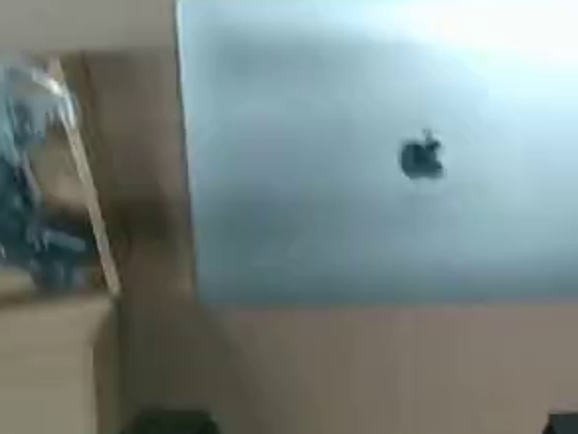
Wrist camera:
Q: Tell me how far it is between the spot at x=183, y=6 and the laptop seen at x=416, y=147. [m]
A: 0.174
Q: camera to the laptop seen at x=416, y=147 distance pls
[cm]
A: 50.3
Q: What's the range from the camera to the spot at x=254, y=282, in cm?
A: 54.5
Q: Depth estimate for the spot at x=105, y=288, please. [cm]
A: 53.6
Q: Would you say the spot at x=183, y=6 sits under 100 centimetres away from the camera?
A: yes
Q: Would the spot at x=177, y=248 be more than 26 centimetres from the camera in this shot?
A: yes
